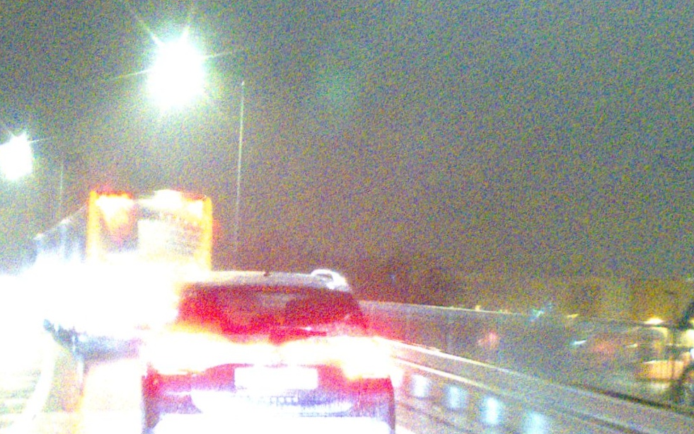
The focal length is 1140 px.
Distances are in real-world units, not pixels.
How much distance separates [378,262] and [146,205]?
15309 millimetres

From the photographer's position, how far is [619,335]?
14.9m

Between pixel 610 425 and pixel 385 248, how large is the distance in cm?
225

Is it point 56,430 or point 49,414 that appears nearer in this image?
point 56,430

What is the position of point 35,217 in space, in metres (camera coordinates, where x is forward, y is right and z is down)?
(74.29, -20.63, 0.02)

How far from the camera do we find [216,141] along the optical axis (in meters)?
6.75

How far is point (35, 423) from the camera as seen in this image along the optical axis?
12.0m

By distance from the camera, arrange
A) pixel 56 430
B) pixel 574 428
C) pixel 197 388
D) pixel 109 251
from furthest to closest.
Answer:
pixel 109 251
pixel 56 430
pixel 574 428
pixel 197 388

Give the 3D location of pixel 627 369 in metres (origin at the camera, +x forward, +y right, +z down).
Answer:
(14.79, 3.56, 1.85)

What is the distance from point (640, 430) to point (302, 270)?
2.44 meters

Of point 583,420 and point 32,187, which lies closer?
point 583,420

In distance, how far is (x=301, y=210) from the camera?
6.98m

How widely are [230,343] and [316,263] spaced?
76 cm

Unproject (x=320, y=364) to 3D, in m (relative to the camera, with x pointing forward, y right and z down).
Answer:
(6.89, -0.16, 0.85)

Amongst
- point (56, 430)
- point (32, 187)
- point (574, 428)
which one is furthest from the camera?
point (32, 187)

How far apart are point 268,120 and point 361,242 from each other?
2.98 feet

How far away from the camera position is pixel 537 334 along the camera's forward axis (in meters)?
17.8

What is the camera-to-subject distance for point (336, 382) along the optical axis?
273 inches

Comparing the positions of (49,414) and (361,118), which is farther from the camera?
(49,414)

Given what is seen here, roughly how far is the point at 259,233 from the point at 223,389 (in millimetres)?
934

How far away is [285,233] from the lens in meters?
7.02

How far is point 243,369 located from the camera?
6.81m

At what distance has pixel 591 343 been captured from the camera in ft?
52.2
